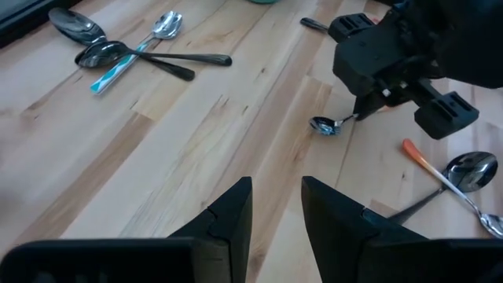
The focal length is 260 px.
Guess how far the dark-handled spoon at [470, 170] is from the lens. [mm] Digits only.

304

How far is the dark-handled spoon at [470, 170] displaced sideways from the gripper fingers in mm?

right: 251

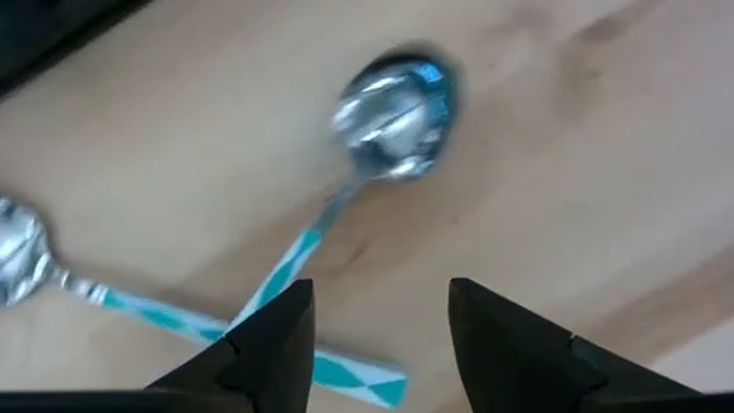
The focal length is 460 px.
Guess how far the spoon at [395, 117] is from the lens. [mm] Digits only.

170

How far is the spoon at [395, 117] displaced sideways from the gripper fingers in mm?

right: 10

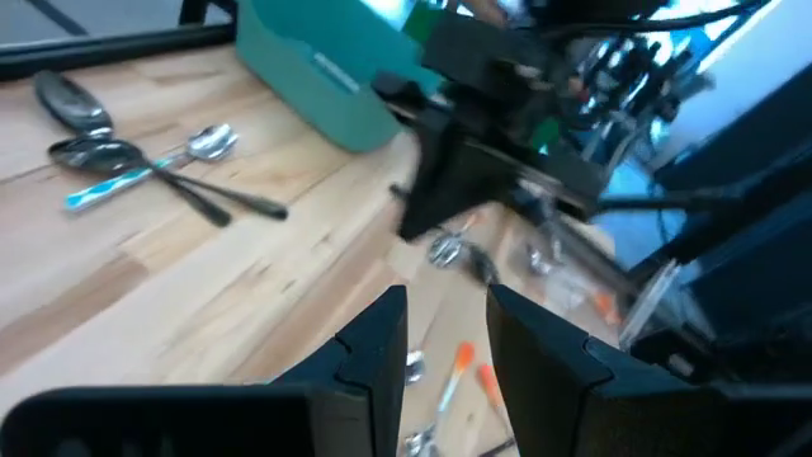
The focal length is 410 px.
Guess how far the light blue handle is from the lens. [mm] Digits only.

319

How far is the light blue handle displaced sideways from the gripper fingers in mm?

left: 269

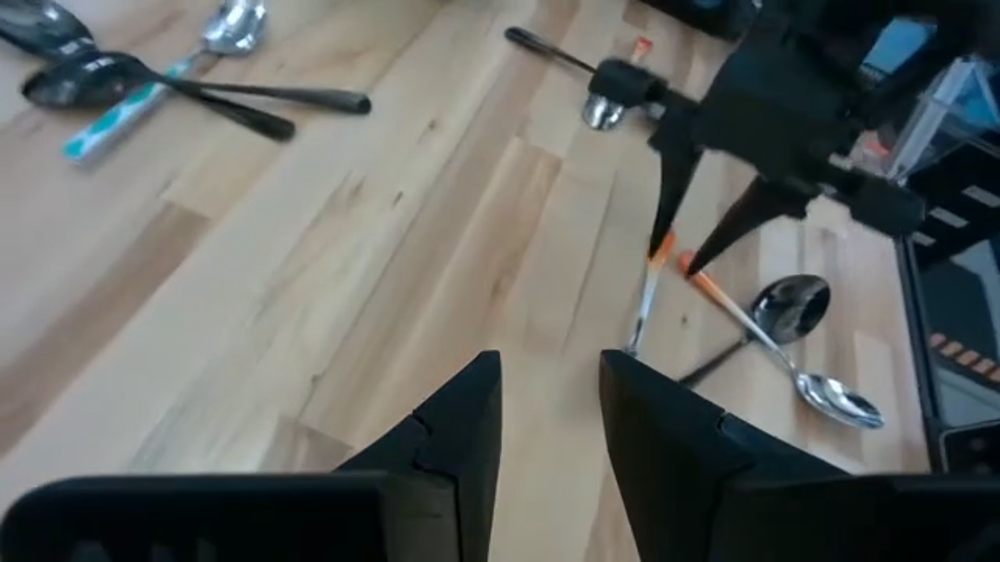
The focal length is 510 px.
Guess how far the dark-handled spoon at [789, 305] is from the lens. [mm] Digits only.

358

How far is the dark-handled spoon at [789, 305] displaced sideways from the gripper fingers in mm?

right: 192

